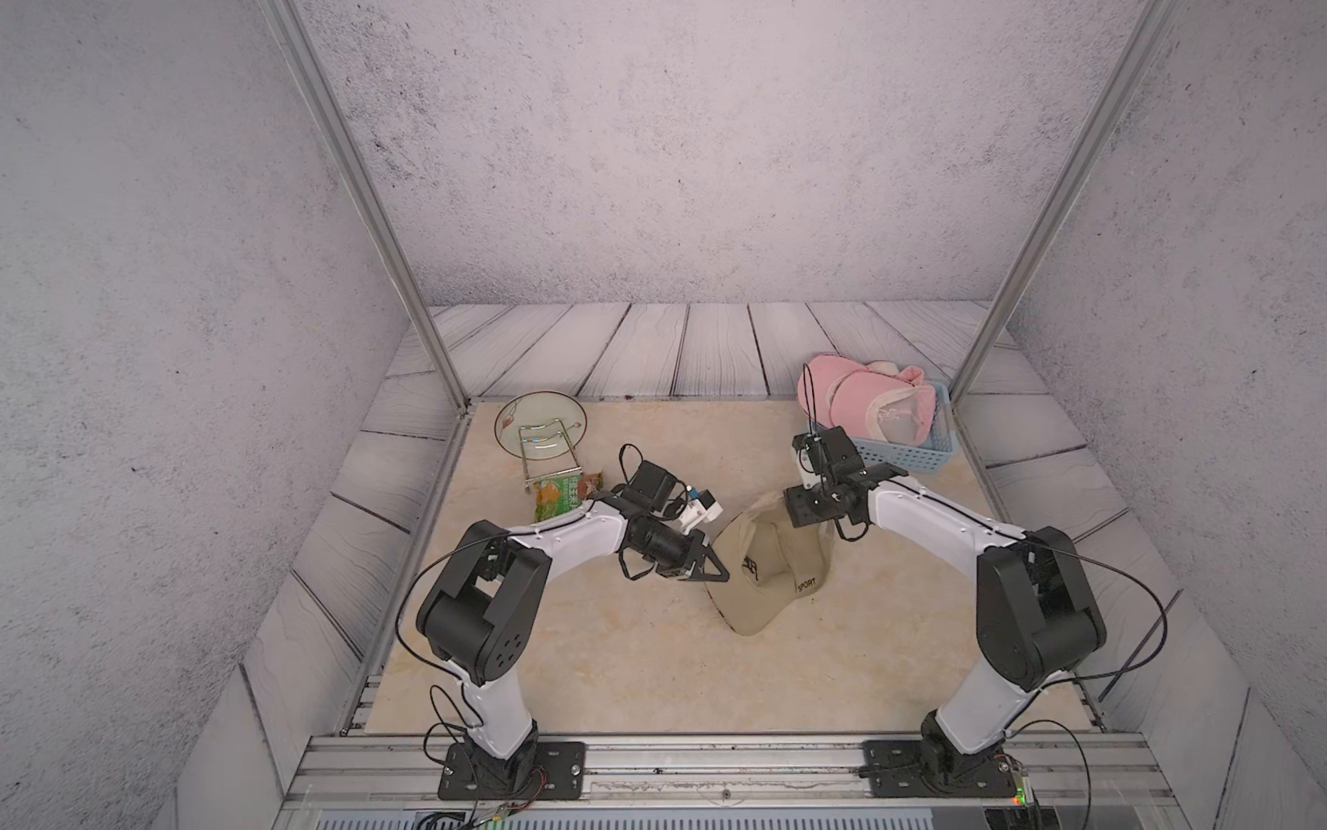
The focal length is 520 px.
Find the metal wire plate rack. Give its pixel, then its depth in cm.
(529, 477), 105.9 cm
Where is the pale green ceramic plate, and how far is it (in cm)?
(540, 424), 101.1 cm
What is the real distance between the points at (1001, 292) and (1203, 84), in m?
0.411
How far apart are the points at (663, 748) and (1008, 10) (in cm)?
116.0
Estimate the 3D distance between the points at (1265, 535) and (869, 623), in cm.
50.1
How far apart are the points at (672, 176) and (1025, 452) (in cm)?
85.0
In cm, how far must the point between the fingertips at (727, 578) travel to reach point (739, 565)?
4.0
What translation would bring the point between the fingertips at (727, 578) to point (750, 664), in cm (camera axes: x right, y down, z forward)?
3.9, 14.4, 1.6
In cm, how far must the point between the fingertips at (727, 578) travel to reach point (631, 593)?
19.3
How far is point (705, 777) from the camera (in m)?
0.749
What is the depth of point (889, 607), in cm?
90.9
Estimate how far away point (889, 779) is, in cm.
73.3
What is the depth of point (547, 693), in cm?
82.4
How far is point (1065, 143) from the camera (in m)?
0.851
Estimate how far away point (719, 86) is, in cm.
79.6
